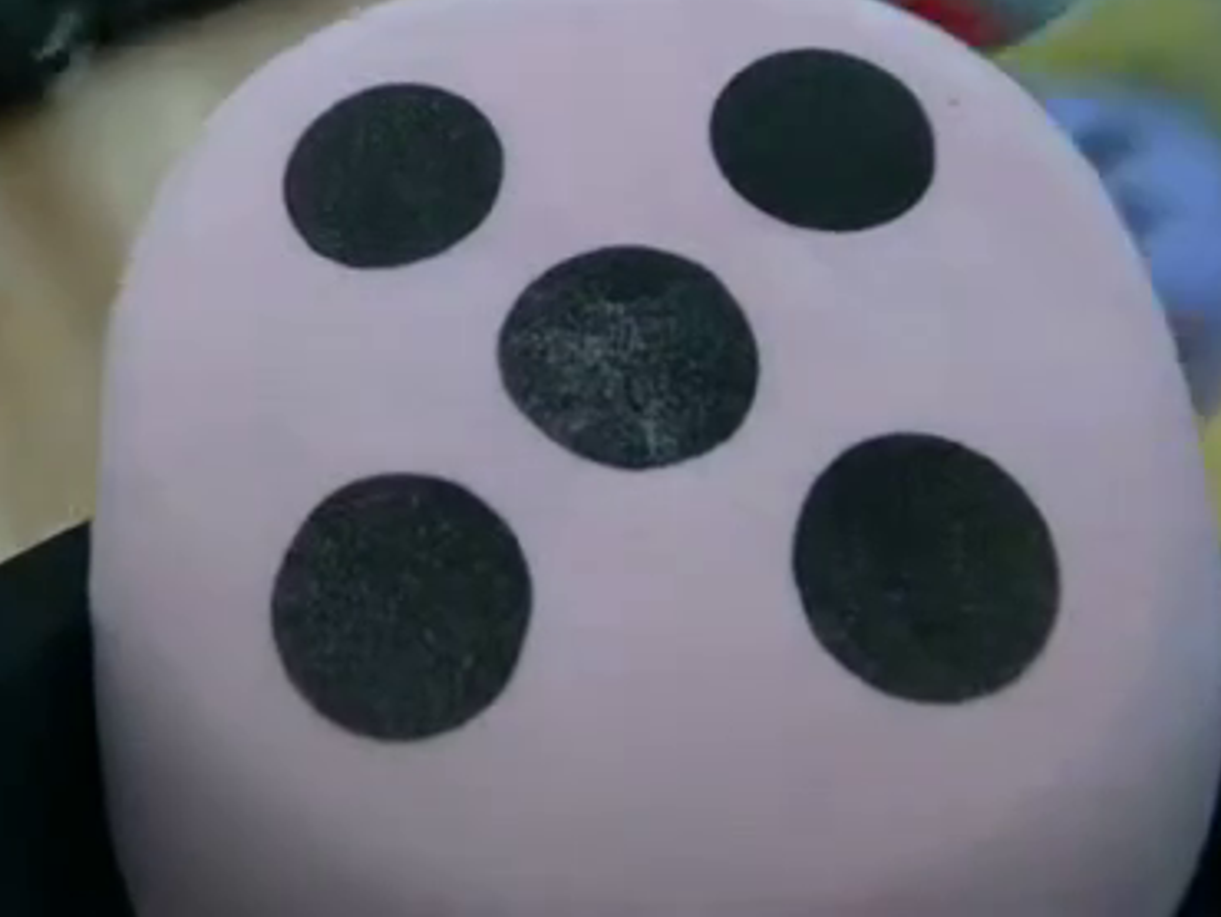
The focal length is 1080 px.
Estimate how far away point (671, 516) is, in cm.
6.5
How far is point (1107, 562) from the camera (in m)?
0.064
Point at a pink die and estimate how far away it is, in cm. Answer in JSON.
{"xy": [661, 552], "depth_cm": 6.4}
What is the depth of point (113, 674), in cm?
7.0
